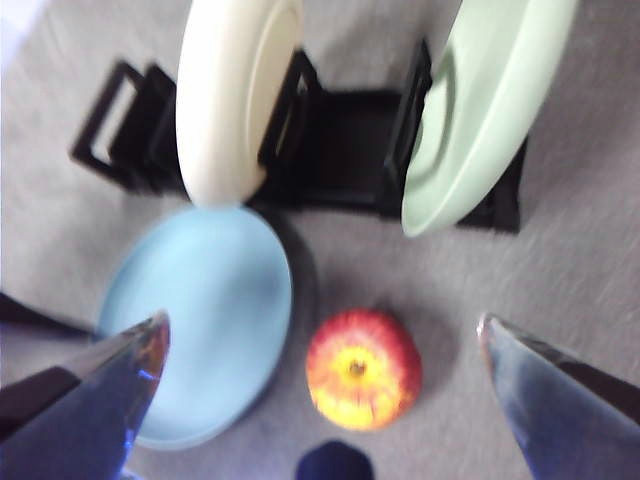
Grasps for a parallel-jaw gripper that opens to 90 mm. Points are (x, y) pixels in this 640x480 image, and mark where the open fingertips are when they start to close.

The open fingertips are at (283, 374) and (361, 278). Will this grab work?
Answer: No

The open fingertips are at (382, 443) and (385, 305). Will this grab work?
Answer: Yes

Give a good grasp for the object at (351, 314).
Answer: [[350, 444], [391, 301]]

